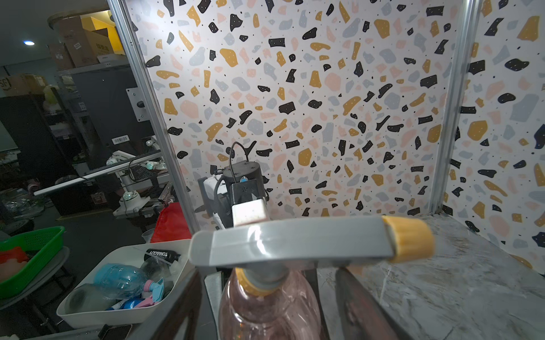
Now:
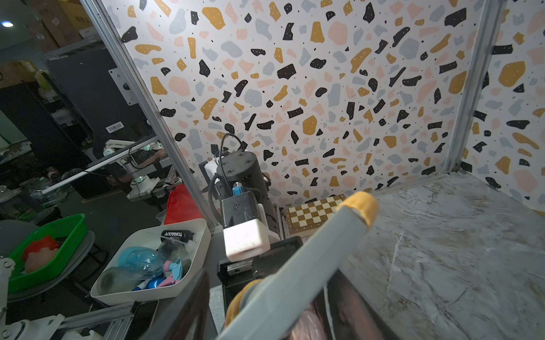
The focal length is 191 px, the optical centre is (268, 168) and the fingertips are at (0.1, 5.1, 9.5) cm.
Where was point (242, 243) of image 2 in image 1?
[248, 216]
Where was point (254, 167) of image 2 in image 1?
[257, 172]
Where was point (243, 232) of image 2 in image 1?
[250, 208]
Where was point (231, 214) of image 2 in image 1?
[240, 194]
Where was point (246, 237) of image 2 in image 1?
[252, 211]
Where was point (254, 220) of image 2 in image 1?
[260, 200]
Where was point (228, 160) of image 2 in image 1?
[234, 167]
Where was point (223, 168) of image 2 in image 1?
[229, 173]
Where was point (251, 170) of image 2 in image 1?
[254, 174]
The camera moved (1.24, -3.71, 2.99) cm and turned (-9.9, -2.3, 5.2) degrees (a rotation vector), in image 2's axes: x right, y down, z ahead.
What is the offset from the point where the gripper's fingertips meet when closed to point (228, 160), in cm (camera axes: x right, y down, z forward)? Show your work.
Match in image 1: (234, 167)
Lens distortion: small
With the camera's turn undone = (234, 167) rotated by (9.9, 2.3, -5.2) degrees = (240, 137)
Shift in y = 137 − 160 = -23 px
Pixels from centre = 137 − 168 = -31 px
Depth = (focal length × move down − pixels from centre × move ahead) ÷ shift = (191 × (-3.71) − (-31) × 2.99) ÷ (-23) = (-708.61 − (-92.69)) ÷ (-23) = -615.92 ÷ (-23) = 26.8 cm
Right of the camera = (x − centre x) × depth ÷ focal length = (228 − 268) × 26.8 ÷ 191 = -5.6 cm
Down from the camera = (y − centre y) × depth ÷ focal length = (160 − 168) × 26.8 ÷ 191 = -1.1 cm
From the fingertips = (right, down, depth) − fingertips = (-5.6, -1.1, 26.8) − (0.1, 5.1, 9.5) = (-5.7, -6.2, 17.3) cm
Would the fingertips close on that exact spot? no
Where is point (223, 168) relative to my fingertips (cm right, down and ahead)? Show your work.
Match in image 1: (229, 173)
Lens distortion: small
With the camera's turn undone = (229, 173) rotated by (9.9, 2.3, -5.2) degrees = (236, 143)
Shift in y = 143 − 168 = -25 px
Pixels from centre = 143 − 168 = -25 px
Depth = (focal length × move down − pixels from centre × move ahead) ÷ shift = (191 × (-3.71) − (-25) × 2.99) ÷ (-25) = (-708.61 − (-74.75)) ÷ (-25) = -633.86 ÷ (-25) = 25.4 cm
Right of the camera = (x − centre x) × depth ÷ focal length = (223 − 268) × 25.4 ÷ 191 = -6.0 cm
Down from the camera = (y − centre y) × depth ÷ focal length = (168 − 168) × 25.4 ÷ 191 = 0.0 cm
From the fingertips = (right, down, depth) − fingertips = (-6.0, 0.0, 25.4) − (0.1, 5.1, 9.5) = (-6.1, -5.1, 15.9) cm
Would the fingertips close on that exact spot? no
